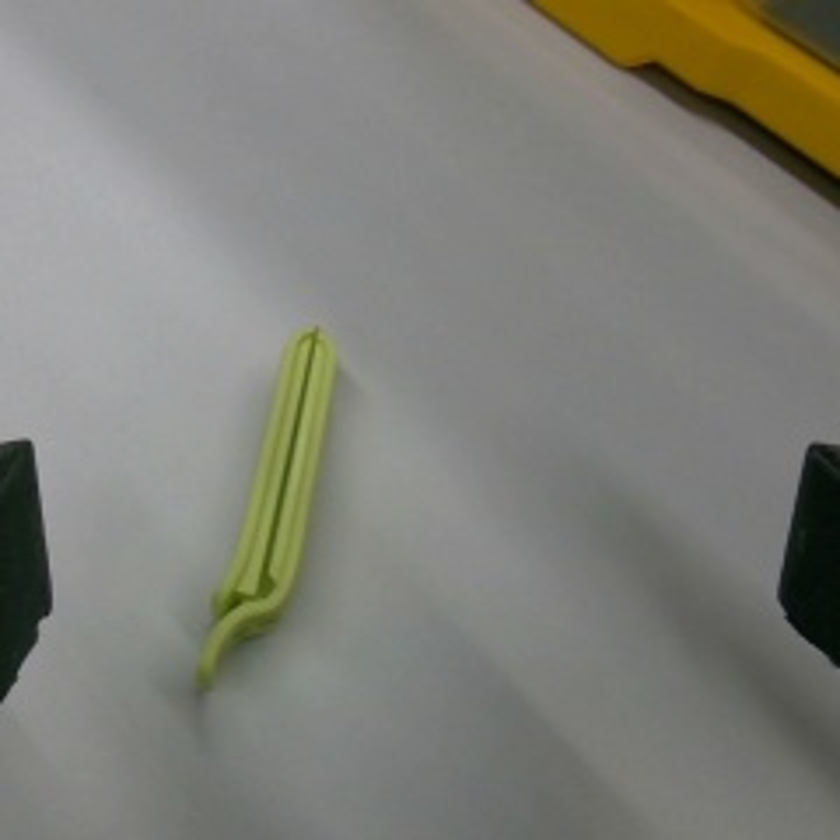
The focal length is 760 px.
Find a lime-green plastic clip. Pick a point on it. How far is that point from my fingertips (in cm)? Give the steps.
Where the fingertips would meet: at (409, 463), depth ≈ 11.2 cm
Lime-green plastic clip: at (281, 484), depth ≈ 12.9 cm
Ahead = object depth − fingertip depth = 12.9 − 11.2 = 1.7 cm
Right of the fingertips ≈ -2.0 cm
Down from the fingertips ≈ 0.5 cm
Distance = √(ahead² + right² + down²) = √(1.7² + (-2.0)² + 0.5²) = 2.7 cm
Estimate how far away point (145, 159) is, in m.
0.18
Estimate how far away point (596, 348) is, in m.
0.17
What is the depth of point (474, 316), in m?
0.17
